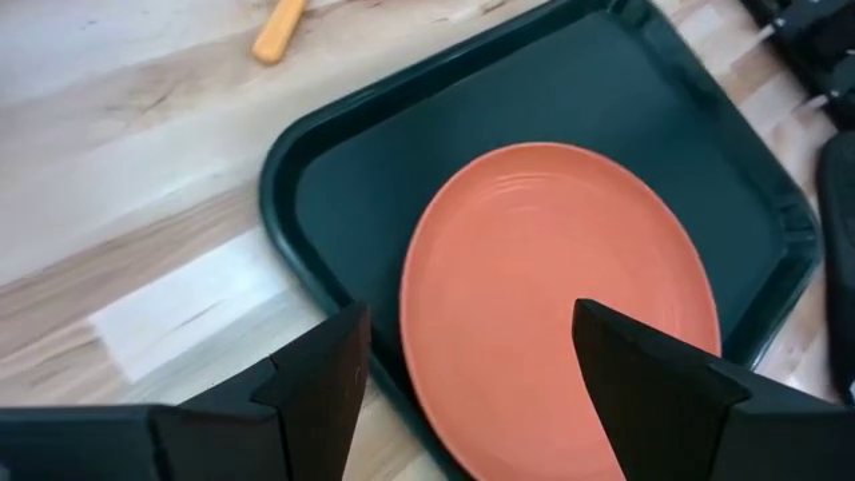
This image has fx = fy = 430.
Do the gripper's fingertips sit more than 84 cm away from the tray seen at [583, 75], measured in a straight line?
A. No
B. Yes
Answer: A
Toward the orange-yellow handle seen at [271, 42]: must the tray seen at [583, 75] shift left or right in the frame?
A. left
B. right
Answer: A
